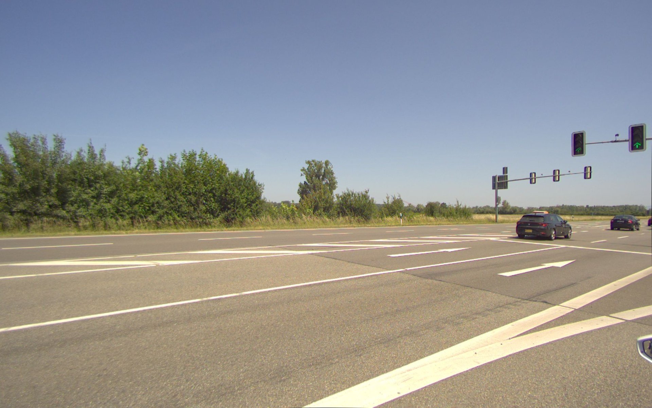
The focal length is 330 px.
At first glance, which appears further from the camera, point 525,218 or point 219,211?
point 219,211

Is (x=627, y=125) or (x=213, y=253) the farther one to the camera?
(x=627, y=125)

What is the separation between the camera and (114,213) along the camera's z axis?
18.2 meters

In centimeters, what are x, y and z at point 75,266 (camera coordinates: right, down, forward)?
(-564, 129, 745)

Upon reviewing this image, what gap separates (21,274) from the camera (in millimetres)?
6539

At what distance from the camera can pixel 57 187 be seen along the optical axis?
55.8ft

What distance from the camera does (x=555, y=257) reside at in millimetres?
10816

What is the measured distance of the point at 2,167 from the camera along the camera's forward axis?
52.3 ft

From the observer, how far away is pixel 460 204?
43.4 meters

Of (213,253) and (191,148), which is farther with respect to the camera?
(191,148)

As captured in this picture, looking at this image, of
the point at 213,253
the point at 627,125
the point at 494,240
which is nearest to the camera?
the point at 213,253

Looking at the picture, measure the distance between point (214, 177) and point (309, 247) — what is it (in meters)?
14.2

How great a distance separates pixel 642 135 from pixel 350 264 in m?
18.4

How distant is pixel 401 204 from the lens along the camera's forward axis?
35588 mm

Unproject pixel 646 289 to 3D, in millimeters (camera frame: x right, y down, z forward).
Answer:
(6252, 1565, 6572)

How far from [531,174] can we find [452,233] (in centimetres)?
2934

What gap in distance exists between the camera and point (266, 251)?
33.8ft

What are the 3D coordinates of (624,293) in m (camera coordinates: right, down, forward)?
(5.50, 1.55, 6.20)

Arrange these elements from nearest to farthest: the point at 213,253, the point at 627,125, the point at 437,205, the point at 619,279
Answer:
1. the point at 619,279
2. the point at 213,253
3. the point at 627,125
4. the point at 437,205

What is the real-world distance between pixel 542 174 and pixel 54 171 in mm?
46296

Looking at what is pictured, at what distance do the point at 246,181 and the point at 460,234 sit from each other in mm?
14567

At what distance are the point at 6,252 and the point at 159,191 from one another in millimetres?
10812

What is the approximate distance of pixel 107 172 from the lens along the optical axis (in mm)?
18837
